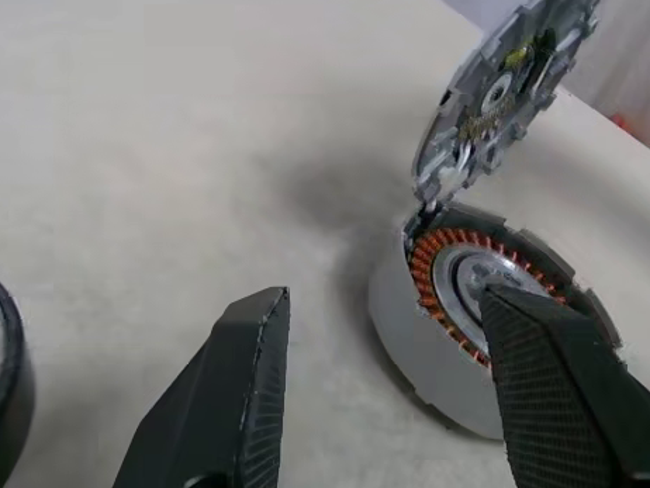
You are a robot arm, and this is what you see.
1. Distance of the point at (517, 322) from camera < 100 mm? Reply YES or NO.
YES
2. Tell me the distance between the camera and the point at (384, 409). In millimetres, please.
Roughly 170 mm.
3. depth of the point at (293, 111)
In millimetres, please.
Around 277 mm.
